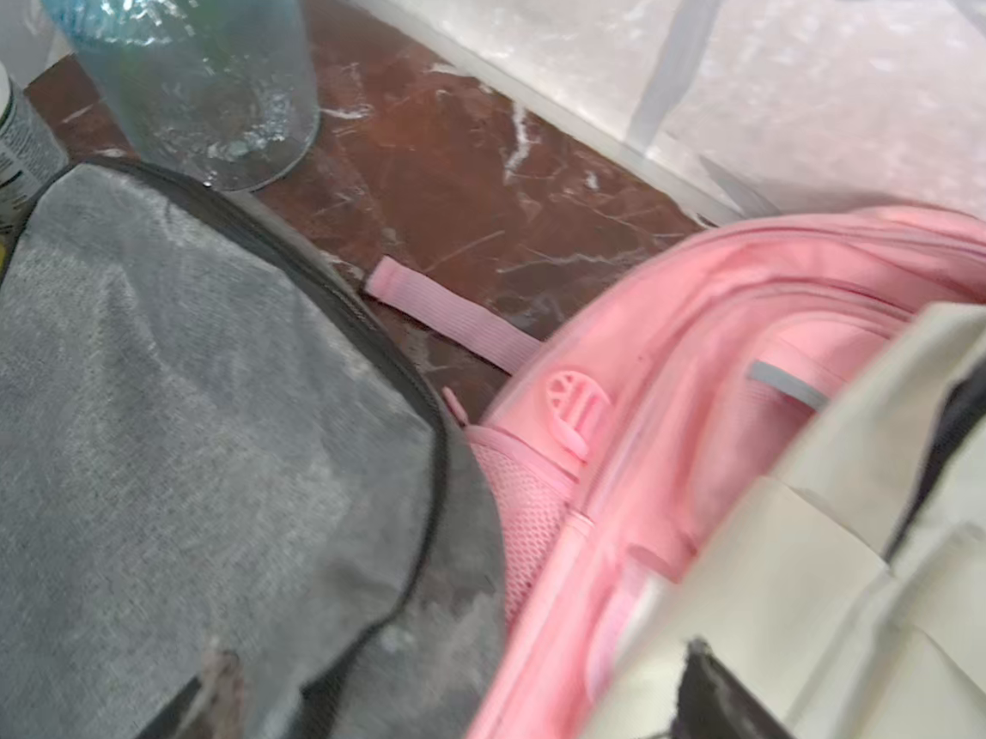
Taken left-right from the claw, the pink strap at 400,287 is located 0.037 m left.
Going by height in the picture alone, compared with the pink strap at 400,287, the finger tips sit lower.
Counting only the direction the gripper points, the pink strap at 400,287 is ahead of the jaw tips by 0.262 m.
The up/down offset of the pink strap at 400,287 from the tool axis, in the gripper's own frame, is 0.037 m down.
